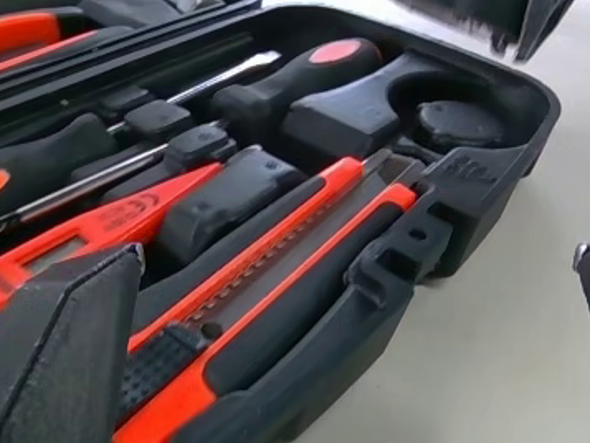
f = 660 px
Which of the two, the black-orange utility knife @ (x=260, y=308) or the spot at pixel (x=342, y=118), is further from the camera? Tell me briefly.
The spot at pixel (x=342, y=118), I'd say.

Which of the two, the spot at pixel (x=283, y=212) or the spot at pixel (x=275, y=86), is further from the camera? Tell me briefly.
Farther: the spot at pixel (x=275, y=86)

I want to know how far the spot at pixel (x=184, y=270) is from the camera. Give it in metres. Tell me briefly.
Close to 0.168 m.

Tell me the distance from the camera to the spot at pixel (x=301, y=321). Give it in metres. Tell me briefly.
Roughly 0.161 m from the viewpoint.

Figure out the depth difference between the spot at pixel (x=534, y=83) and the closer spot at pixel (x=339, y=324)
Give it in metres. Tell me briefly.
By about 0.088 m.

